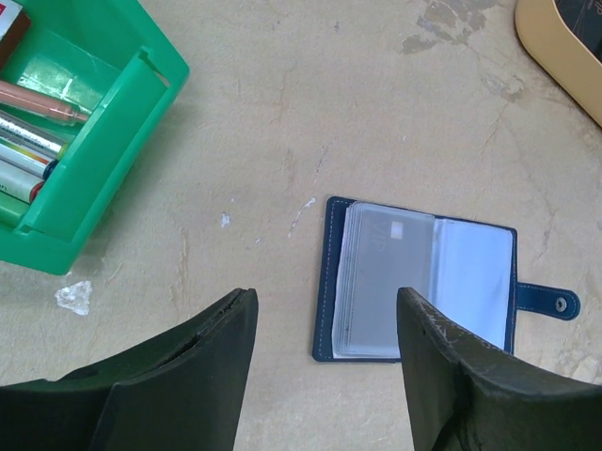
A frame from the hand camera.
what's the forward distance to the card holder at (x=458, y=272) from the fingertips along the gripper's axis 0.088 m.
Where's the card holder relative to the claw, left or right? Right.
